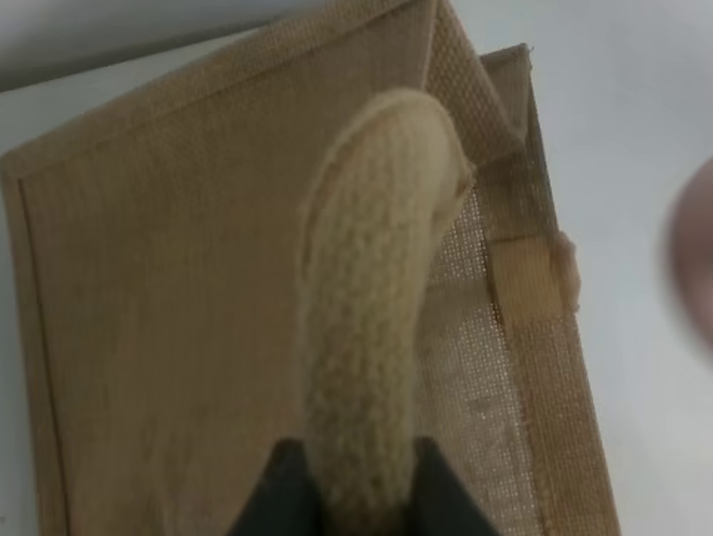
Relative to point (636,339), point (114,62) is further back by 6 cm.
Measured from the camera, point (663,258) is 41 cm away.
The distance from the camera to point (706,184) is 41 cm.
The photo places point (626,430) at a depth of 38 cm.
